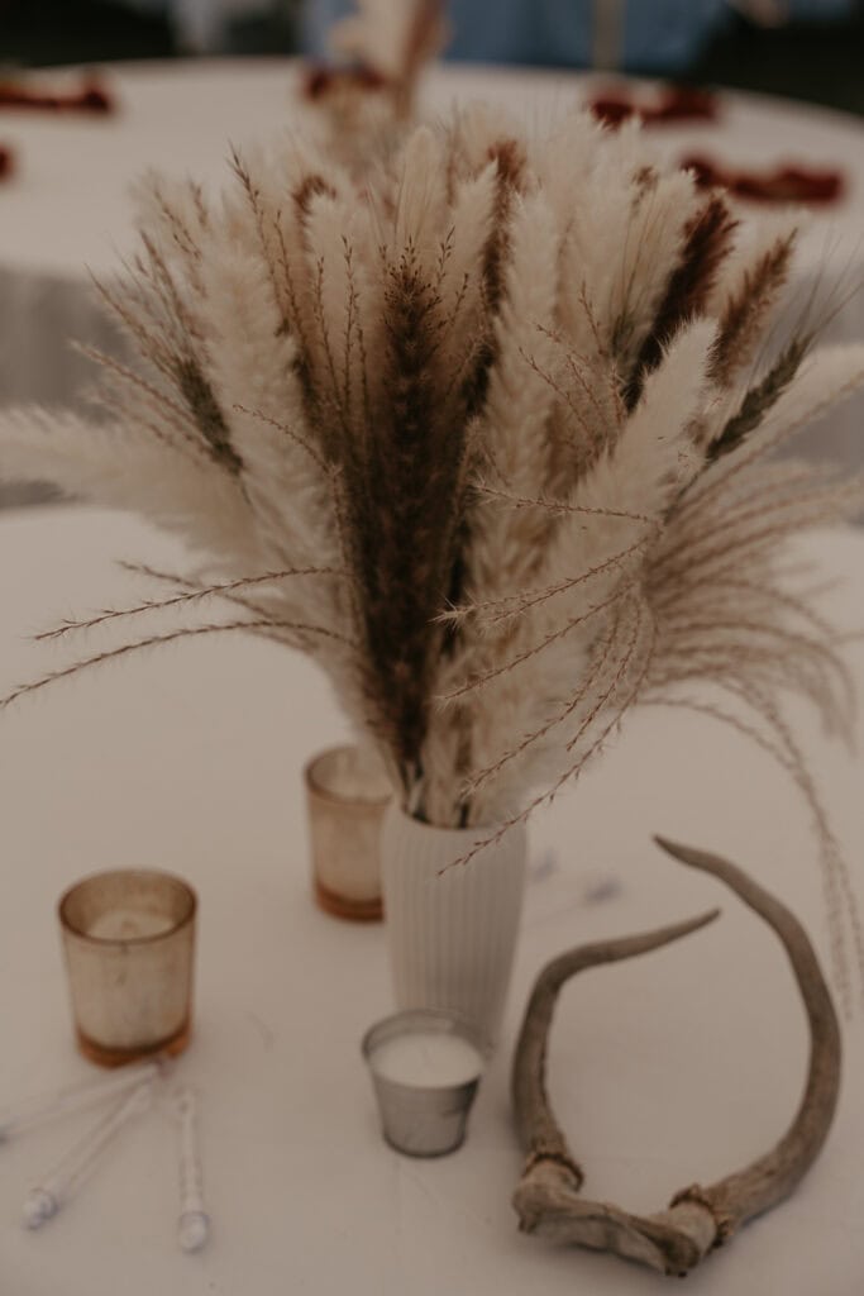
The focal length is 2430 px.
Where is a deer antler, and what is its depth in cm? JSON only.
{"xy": [692, 1202], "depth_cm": 115.2}
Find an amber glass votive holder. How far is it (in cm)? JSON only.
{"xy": [129, 962], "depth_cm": 123.5}
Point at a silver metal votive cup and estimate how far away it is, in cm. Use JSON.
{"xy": [419, 1100], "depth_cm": 118.7}
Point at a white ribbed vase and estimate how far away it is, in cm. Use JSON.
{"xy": [450, 918], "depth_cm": 124.4}
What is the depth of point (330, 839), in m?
1.389
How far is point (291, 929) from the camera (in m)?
1.397
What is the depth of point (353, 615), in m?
1.178
